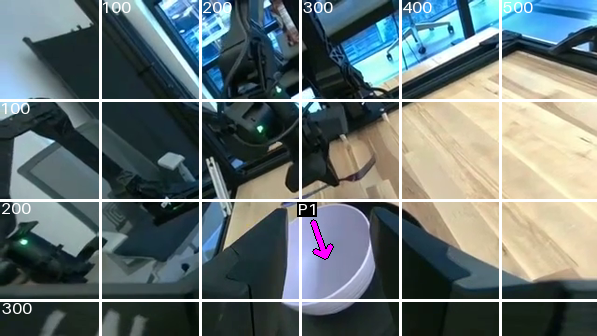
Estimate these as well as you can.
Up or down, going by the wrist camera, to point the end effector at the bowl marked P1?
Shift down.

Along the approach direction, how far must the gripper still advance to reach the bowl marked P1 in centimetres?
About 26.6cm, forward only.

